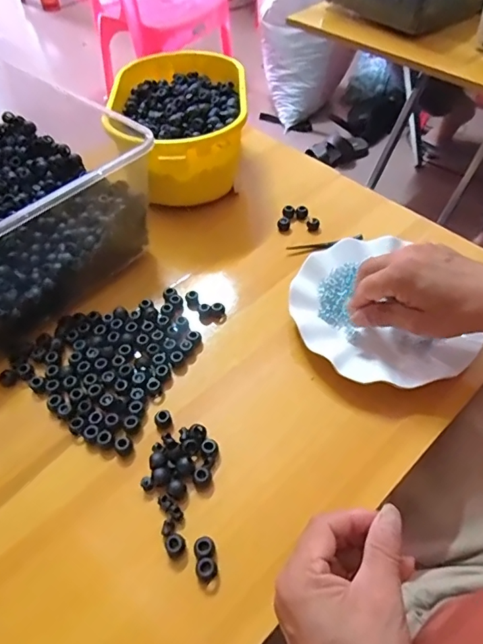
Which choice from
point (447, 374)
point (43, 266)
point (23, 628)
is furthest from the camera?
point (43, 266)

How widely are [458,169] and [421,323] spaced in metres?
1.273

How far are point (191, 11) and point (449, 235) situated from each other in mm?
1585

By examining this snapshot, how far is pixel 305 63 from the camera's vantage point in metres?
1.561

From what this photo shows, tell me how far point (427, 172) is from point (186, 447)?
139.0 centimetres

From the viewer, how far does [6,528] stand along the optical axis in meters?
0.362

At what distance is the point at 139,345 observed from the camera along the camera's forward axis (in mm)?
453

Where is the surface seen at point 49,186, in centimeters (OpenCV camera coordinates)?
(-22.0, -15.5, 53.9)

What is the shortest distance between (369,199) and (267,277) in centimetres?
19.8

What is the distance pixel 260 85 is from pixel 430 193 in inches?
31.94

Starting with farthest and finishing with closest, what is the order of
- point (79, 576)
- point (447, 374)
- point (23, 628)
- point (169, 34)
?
point (169, 34) → point (447, 374) → point (79, 576) → point (23, 628)

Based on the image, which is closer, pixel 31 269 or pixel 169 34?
pixel 31 269

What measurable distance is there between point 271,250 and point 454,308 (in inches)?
9.24

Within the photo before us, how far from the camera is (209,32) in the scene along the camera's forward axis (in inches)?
64.66

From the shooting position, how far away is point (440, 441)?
1.438 feet

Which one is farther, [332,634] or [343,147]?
[343,147]

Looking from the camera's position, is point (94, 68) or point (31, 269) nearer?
point (31, 269)

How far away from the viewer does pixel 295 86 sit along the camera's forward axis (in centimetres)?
161.4

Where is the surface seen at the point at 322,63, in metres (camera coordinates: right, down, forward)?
(0.262, -0.840, 1.532)

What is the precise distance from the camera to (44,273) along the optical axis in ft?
1.555

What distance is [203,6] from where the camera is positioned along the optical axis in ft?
5.524

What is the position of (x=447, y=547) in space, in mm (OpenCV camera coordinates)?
(185, 203, 423)

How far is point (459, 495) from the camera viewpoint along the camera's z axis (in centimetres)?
42.6
